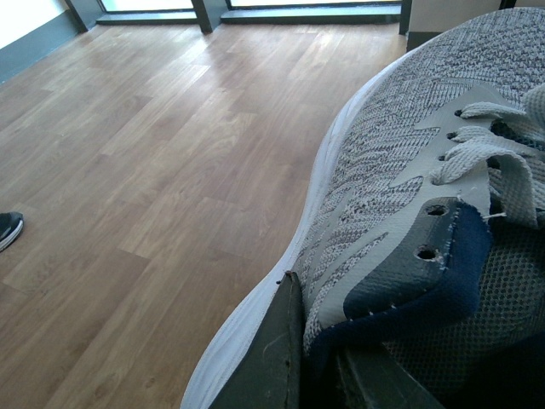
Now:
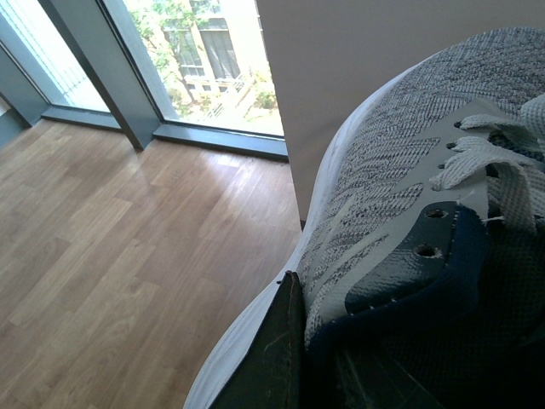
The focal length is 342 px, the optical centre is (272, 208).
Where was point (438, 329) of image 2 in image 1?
on the gripper
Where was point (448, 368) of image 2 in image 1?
on the gripper
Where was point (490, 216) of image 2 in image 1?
on the gripper
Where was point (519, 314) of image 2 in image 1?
on the gripper
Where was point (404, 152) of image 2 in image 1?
moved
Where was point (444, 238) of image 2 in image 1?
on the gripper
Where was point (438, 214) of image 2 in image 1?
on the gripper
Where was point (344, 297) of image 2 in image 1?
on the gripper
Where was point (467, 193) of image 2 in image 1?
moved
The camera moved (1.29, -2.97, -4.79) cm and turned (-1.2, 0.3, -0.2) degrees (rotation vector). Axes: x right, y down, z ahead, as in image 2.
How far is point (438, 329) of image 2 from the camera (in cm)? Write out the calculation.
Same point in image 1: it moves with the camera, so can't triangulate
Depth by eye ≈ 7.5 cm
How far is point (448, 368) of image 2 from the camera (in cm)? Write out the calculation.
Same point in image 1: it moves with the camera, so can't triangulate
Depth by eye ≈ 7.7 cm
